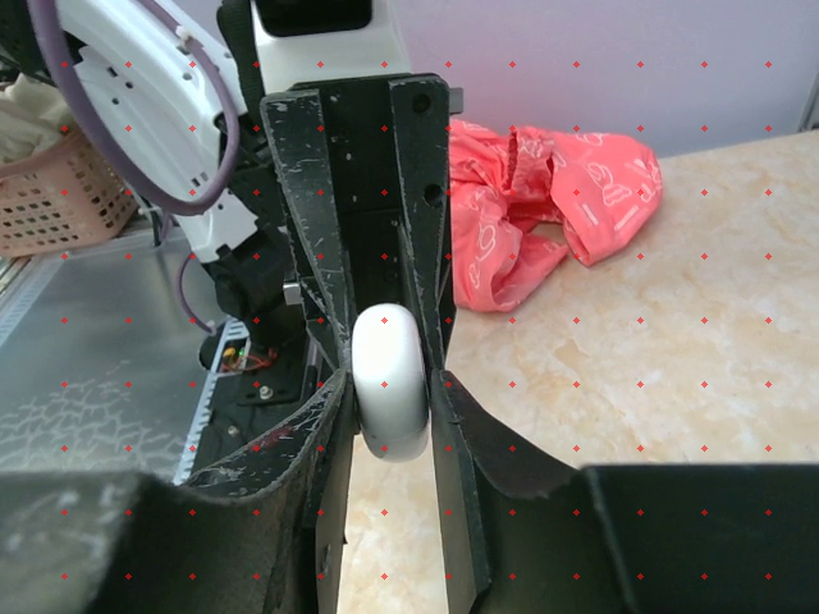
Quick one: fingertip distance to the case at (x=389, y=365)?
Close to 1.5 cm.

